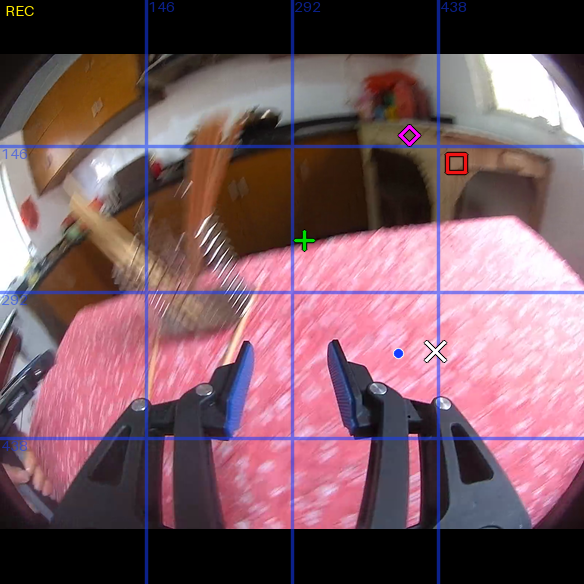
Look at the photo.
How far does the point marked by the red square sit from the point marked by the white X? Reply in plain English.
About 23.8 inches.
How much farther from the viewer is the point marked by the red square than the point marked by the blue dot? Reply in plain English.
9.5 inches, approximately.
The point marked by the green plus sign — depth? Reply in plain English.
Estimated at 58.4 inches.
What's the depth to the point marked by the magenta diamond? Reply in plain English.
Roughly 21.4 inches.
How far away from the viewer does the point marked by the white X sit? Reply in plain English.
Roughly 7.3 inches from the viewpoint.
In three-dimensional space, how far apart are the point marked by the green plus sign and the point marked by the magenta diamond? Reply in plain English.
It's about 39.6 inches.
